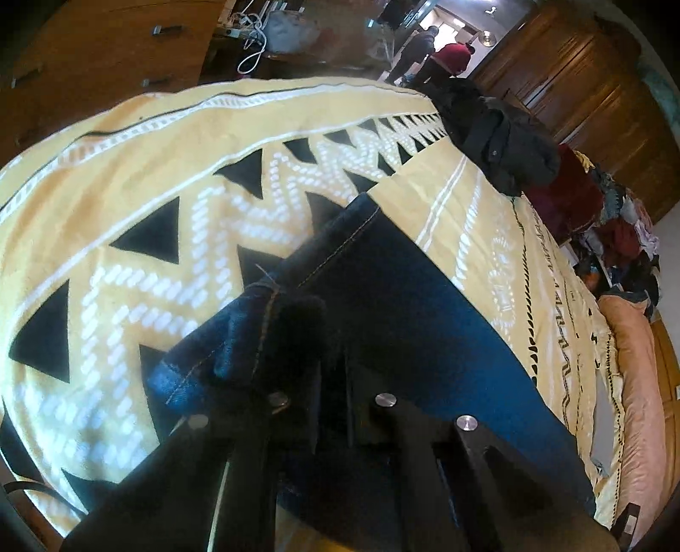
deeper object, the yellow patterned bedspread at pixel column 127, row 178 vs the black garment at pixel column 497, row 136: The black garment.
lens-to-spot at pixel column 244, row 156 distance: 17.1cm.
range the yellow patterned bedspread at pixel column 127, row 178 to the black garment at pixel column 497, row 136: 78.1cm.
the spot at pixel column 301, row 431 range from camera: 6.7cm.
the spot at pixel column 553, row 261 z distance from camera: 71.5cm.
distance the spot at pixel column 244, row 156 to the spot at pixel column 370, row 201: 11.5cm.
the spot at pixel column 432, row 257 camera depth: 24.4cm.
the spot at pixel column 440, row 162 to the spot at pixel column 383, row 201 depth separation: 16.5cm.
